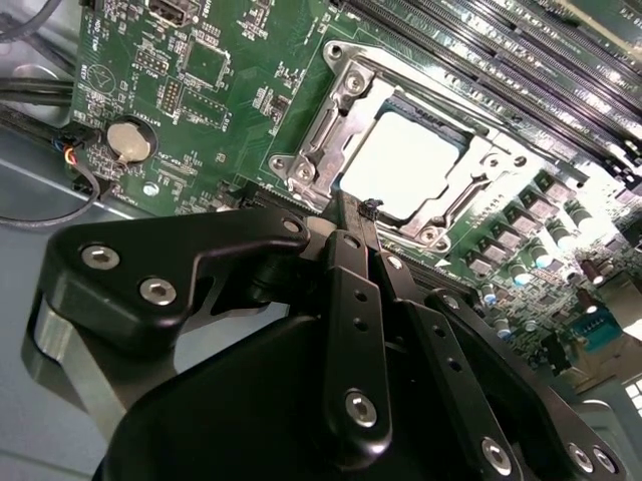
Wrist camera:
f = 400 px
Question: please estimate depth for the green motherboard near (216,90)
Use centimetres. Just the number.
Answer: 17

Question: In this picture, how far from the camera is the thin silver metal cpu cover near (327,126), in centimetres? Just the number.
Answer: 17

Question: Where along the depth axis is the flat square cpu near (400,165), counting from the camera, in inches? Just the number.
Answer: 7

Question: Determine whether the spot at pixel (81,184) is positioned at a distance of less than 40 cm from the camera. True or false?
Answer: True

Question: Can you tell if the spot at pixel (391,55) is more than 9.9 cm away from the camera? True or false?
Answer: True

